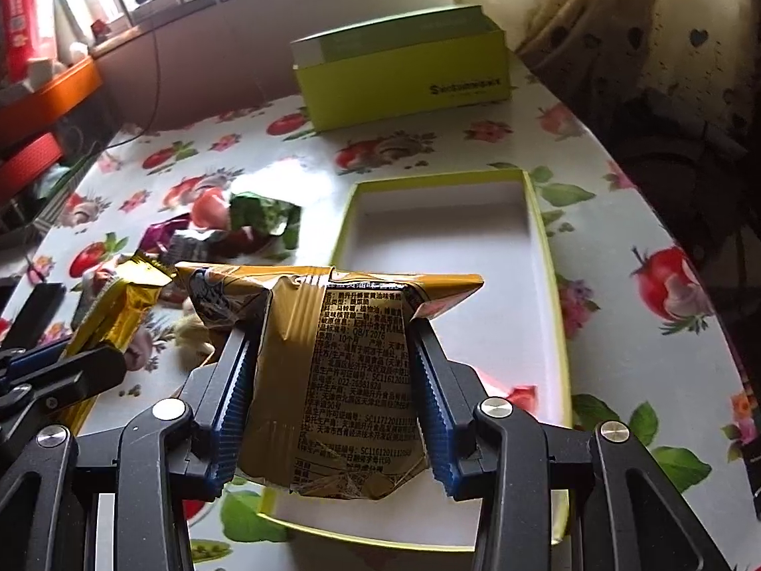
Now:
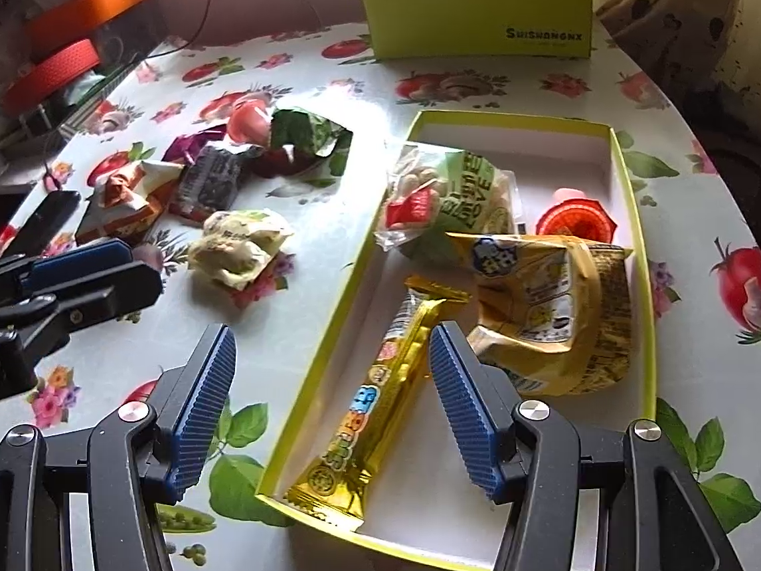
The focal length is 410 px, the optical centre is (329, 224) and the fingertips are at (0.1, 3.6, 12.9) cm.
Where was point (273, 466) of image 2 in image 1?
[269, 492]
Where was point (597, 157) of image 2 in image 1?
[517, 198]
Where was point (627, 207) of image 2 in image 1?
[540, 240]
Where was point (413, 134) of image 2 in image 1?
[351, 206]
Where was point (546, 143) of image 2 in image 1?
[469, 194]
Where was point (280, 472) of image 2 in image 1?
[276, 495]
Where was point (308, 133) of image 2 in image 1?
[261, 216]
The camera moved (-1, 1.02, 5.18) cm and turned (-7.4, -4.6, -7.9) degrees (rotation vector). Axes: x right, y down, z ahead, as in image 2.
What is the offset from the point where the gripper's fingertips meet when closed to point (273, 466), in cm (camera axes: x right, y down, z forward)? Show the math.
Same point in image 1: (269, 492)
Lens distortion: too large to triangulate
Depth by eye ≈ 15.0 cm
Right of the camera ≈ -2.4 cm
Down from the camera ≈ 10.3 cm
From the fingertips = (right, down, depth) - fingertips = (-2.4, 10.3, 15.0) - (0.1, 3.6, 12.9) = (-2.5, 6.7, 2.1) cm
Is that point where the fingertips would close? no
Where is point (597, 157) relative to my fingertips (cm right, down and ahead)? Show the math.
Same point in image 1: (517, 198)
Lens distortion: too large to triangulate
Depth by eye ≈ 25.2 cm
Right of the camera ≈ 19.8 cm
Down from the camera ≈ -4.9 cm
From the fingertips = (right, down, depth) - fingertips = (19.8, -4.9, 25.2) - (0.1, 3.6, 12.9) = (19.7, -8.5, 12.3) cm
Is that point where the fingertips would close? no
